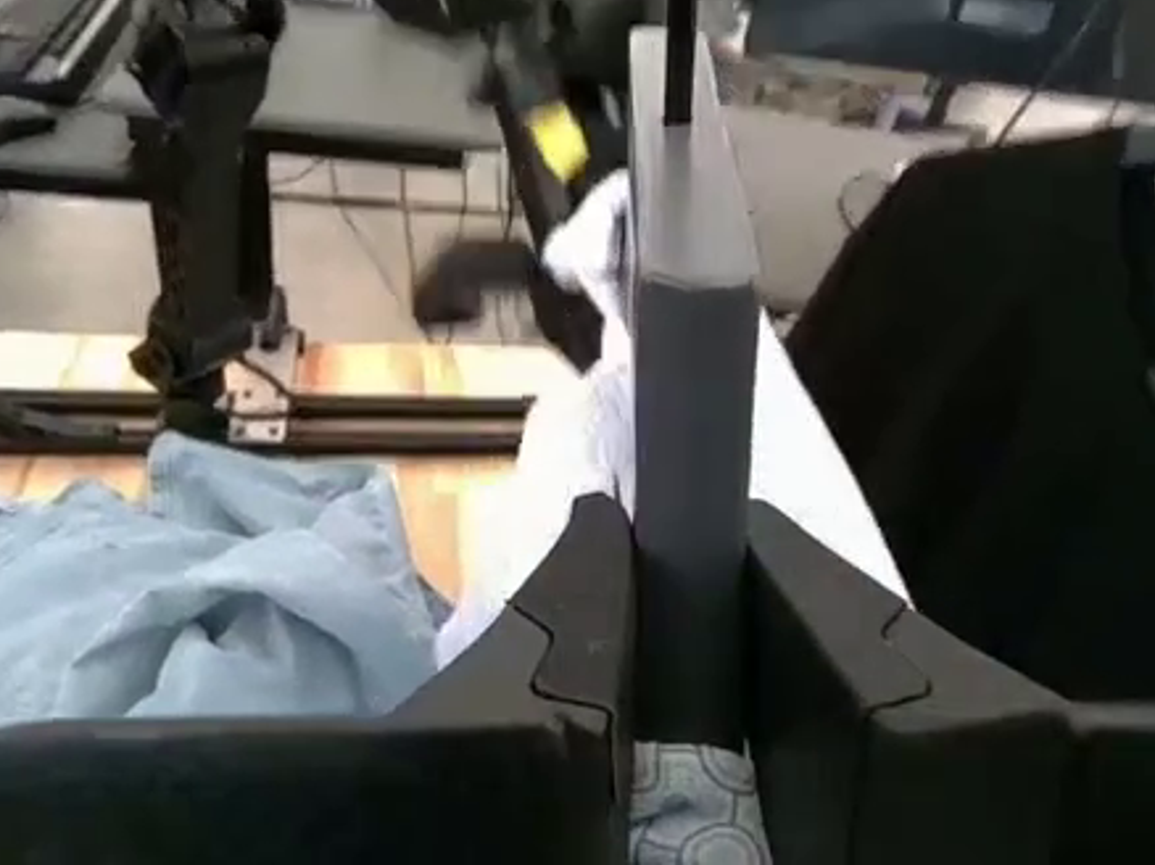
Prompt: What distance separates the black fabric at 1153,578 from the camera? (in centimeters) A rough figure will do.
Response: 38

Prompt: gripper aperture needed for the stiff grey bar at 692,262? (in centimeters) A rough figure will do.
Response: 1

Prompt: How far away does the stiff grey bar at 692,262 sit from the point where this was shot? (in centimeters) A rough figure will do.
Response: 8

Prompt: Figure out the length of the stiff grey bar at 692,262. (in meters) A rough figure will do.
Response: 0.07

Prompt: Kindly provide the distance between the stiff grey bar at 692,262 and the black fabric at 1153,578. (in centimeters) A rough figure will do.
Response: 39

